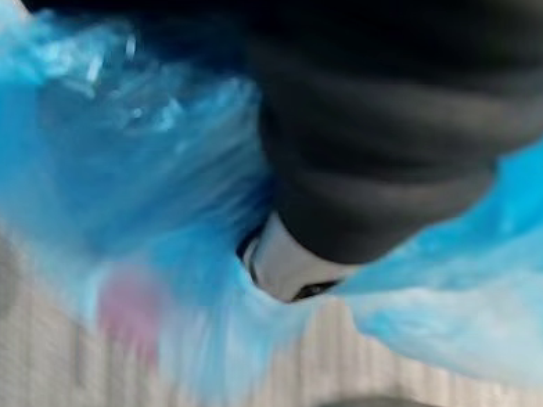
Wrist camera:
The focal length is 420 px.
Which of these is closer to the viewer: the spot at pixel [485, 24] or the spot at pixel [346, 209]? The spot at pixel [485, 24]
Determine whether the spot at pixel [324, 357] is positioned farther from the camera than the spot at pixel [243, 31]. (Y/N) Y
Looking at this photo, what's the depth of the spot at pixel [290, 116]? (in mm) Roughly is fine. Roughly 64 mm
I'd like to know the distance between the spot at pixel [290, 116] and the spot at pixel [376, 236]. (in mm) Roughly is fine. Roughly 26 mm
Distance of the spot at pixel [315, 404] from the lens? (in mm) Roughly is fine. Roughly 834 mm
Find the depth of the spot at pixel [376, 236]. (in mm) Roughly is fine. Roughly 75 mm
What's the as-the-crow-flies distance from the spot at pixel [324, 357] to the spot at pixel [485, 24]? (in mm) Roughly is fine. Roughly 895 mm
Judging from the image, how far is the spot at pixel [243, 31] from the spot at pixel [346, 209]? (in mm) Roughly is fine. Roughly 31 mm
